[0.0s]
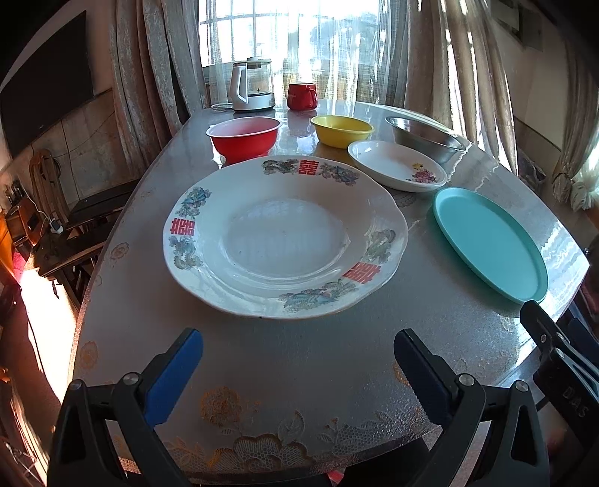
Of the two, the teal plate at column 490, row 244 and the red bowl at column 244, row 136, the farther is the red bowl.
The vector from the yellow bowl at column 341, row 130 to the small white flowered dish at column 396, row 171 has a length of 10.8 centimeters.
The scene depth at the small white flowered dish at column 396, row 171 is 31.3 centimeters.
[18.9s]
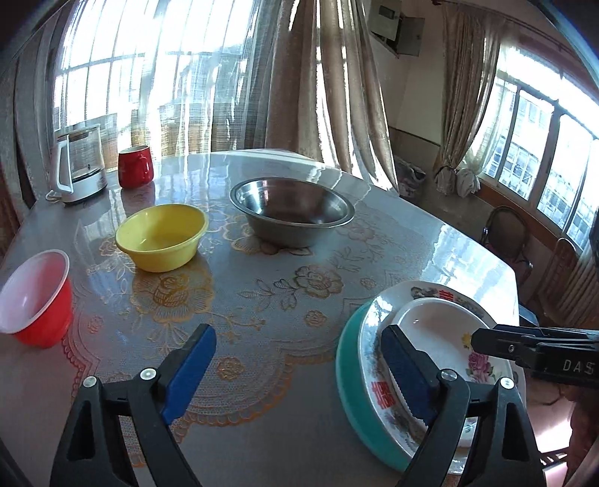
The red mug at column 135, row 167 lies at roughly 36.7 centimeters from the camera.
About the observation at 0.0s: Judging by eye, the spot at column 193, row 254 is 15.4 centimeters from the camera.
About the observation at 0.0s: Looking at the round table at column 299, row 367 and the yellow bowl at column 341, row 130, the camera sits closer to the round table.
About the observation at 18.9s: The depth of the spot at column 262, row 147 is 102.5 centimeters.
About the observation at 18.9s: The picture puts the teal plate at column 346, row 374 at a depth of 14.7 centimeters.
